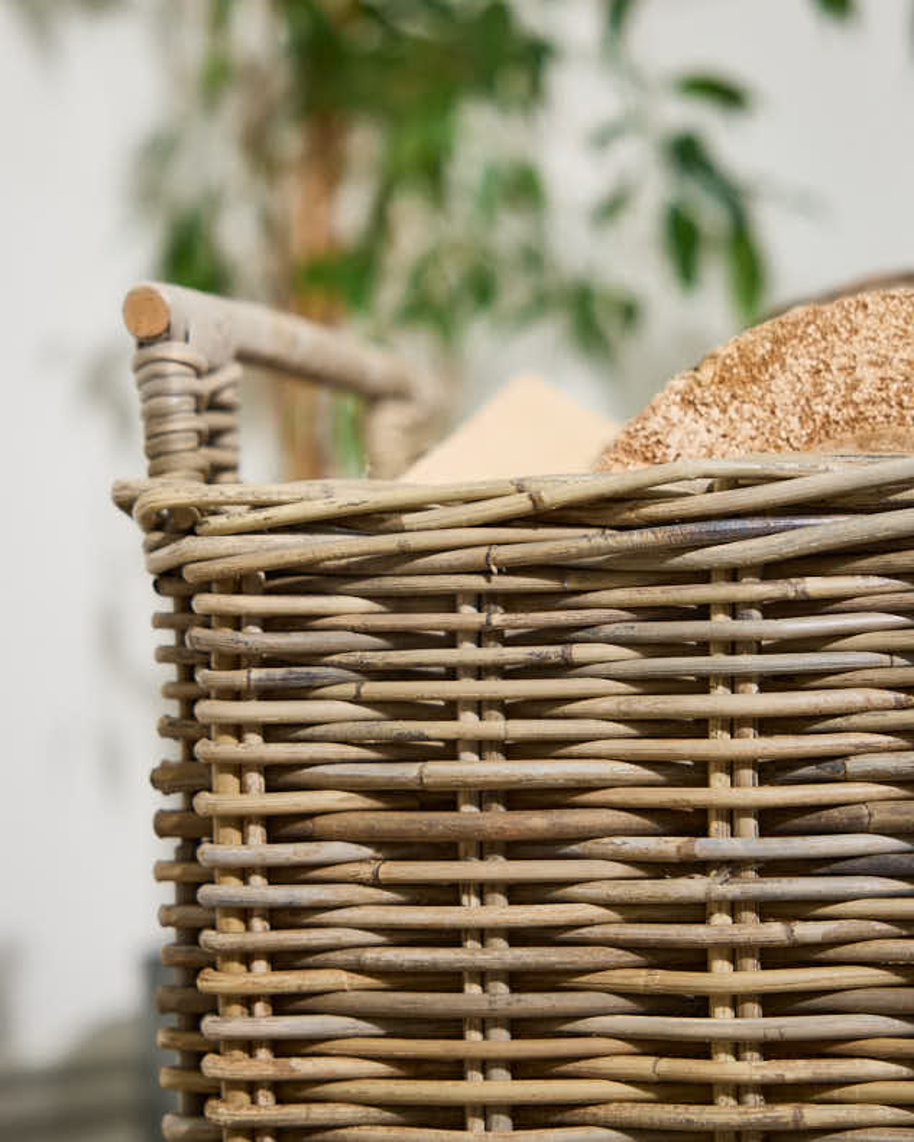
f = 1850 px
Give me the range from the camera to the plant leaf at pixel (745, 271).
1057 millimeters

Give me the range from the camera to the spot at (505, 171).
1113 millimeters

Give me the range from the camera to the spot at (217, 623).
542 millimeters

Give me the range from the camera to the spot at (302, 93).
1154 millimeters

